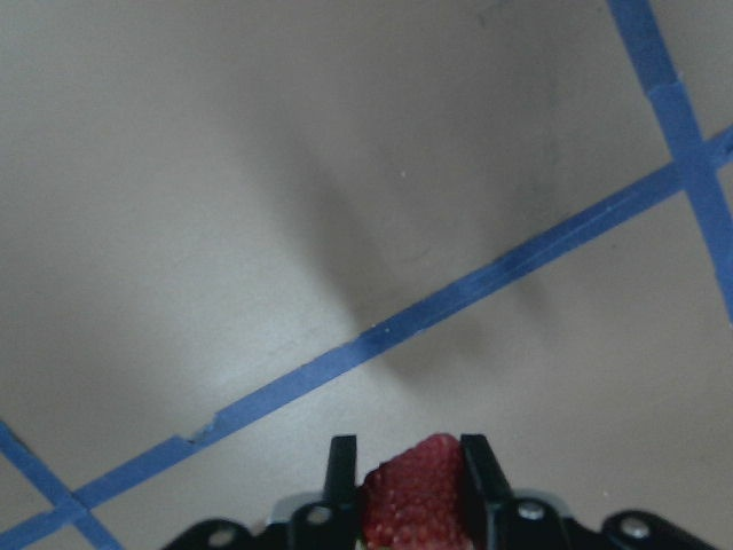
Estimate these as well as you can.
(1) distance from camera to the red strawberry located at x=415, y=502, in cm? No need to be exact.
Solution: 13
(2) What distance separates the spot at x=312, y=132 from the camera, in cm? No need to be exact.
Solution: 15
(3) Quick one: how much further out is the spot at x=93, y=477 than the spot at x=448, y=178, in cm? No need to be exact.
Solution: 3
(4) Tell me the distance between the camera and the spot at x=371, y=224. Give it in cm. No need to be exact.
Solution: 16
(5) is the camera less than 40 cm away from the spot at x=435, y=126
Solution: yes
(6) The red strawberry located at x=415, y=502 and the spot at x=435, y=126: distance, in cm? No need to be exact.
Solution: 10
(7) Need depth of the spot at x=223, y=251 from the camera. Give it in cm. No need to be exact.
Solution: 17
(8) How far does the camera sit from the spot at x=237, y=142, in cm? No need to be exact.
Solution: 15
